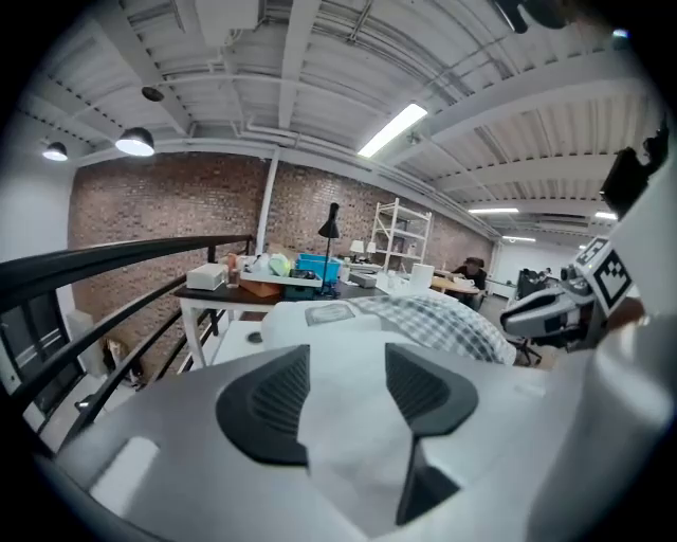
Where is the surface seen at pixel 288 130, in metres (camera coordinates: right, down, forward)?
(-0.874, -2.156, 2.018)

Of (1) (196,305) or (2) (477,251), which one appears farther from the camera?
(2) (477,251)

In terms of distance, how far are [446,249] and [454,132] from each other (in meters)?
3.51

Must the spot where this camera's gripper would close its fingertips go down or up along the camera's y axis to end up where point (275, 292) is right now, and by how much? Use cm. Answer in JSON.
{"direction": "down", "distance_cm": 7.4}

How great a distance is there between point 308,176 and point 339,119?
43.86 inches

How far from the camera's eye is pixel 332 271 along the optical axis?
1.14 metres

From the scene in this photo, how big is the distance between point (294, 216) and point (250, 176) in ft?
3.54

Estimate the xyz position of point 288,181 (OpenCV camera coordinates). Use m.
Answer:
(-0.980, -1.515, 2.578)

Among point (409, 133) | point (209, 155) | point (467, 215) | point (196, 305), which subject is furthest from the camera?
point (467, 215)

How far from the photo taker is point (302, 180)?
8.718 ft

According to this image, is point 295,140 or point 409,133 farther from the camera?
point 295,140

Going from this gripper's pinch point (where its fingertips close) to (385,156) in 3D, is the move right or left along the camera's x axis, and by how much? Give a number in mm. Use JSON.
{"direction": "right", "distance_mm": 776}

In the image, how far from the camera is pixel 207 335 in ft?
3.28

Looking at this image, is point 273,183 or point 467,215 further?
point 467,215

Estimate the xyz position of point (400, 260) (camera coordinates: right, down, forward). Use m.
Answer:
(1.353, -0.134, 3.684)

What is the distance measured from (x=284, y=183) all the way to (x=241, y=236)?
128.3cm

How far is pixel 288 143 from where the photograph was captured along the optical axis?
2.17m

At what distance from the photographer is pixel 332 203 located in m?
0.76

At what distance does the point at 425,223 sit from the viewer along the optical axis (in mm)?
3720

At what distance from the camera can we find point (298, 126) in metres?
2.17

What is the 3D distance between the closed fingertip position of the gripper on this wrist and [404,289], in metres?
1.23

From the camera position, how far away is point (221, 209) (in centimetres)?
226.9

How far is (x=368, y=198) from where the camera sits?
3157 millimetres

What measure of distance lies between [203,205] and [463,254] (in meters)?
6.89

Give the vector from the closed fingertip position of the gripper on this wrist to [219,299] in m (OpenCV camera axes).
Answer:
(-0.563, 0.092, 0.497)

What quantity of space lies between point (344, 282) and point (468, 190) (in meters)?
4.25

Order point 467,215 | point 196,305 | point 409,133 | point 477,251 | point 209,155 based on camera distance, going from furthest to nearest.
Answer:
1. point 477,251
2. point 467,215
3. point 209,155
4. point 409,133
5. point 196,305
